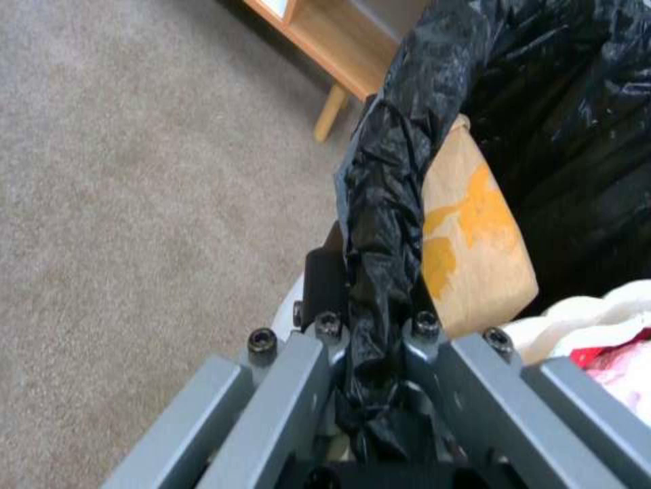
(1) how far between the spot at x=165, y=263 and the spot at x=248, y=179
(Unit: m)
Solution: 0.215
(2) which is deeper the spot at x=386, y=27 or the spot at x=248, y=179
Solution: spot at x=386, y=27
(3) depth from camera for the spot at x=189, y=102
(Unit: m)
Solution: 0.681
(4) Where along the depth axis is the spot at x=56, y=125, counting from the camera? (Unit: m)
Solution: 0.528
(5) How far is the spot at x=372, y=65 located from the spot at x=386, y=27? (Unit: m)
Solution: 0.188
(6) delta depth the spot at x=372, y=65 vs the spot at x=165, y=263? (Unit: m)
Solution: 0.263
(7) Report the point-to-point distance between the spot at x=56, y=125 and the spot at x=189, y=102. (Unit: m)
Solution: 0.229
